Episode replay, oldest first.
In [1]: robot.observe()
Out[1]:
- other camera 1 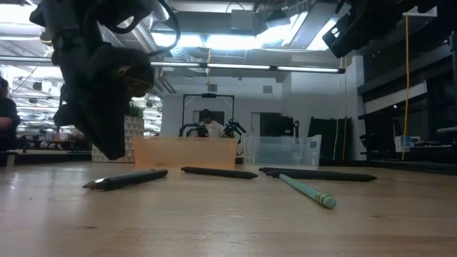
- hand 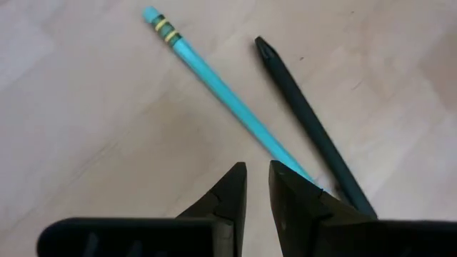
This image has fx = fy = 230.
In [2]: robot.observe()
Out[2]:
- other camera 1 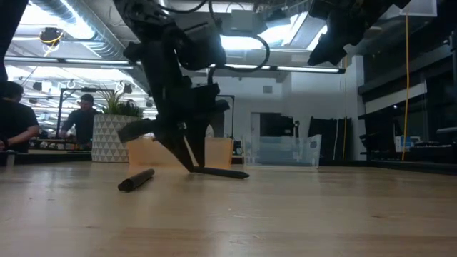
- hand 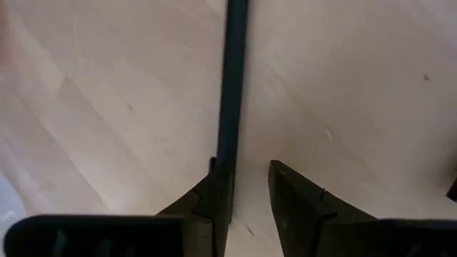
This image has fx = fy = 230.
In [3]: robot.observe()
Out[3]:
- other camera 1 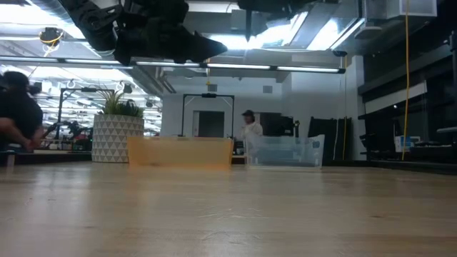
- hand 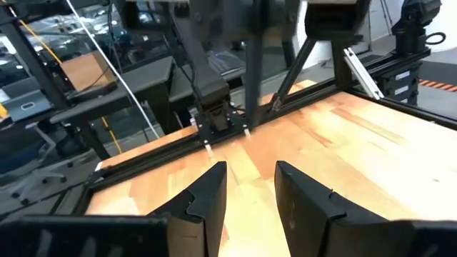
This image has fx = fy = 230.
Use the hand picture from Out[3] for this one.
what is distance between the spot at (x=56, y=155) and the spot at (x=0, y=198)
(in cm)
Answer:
Looks like 64.6 cm.
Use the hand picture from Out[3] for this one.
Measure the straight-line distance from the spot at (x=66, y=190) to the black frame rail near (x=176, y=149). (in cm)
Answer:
Estimated: 221.9 cm.
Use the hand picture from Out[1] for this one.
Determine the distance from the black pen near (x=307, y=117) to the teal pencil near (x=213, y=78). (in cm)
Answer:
My estimate is 5.8 cm.
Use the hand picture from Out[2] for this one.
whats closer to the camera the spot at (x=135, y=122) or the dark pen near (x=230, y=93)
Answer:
The dark pen near (x=230, y=93), it seems.
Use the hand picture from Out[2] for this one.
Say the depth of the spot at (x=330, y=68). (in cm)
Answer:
Maybe 9.0 cm.
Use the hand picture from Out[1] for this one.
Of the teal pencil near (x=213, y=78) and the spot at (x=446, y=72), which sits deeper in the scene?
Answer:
Farther: the spot at (x=446, y=72)
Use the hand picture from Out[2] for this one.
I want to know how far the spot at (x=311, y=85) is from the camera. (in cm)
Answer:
It's about 9.3 cm away.
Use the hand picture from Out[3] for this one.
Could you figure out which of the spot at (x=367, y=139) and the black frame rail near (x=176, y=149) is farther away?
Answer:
The black frame rail near (x=176, y=149) is the more distant one.
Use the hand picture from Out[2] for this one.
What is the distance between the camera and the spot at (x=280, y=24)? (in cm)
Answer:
Roughly 9.3 cm.
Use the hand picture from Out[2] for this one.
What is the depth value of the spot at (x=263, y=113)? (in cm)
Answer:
Depth: 10.3 cm.
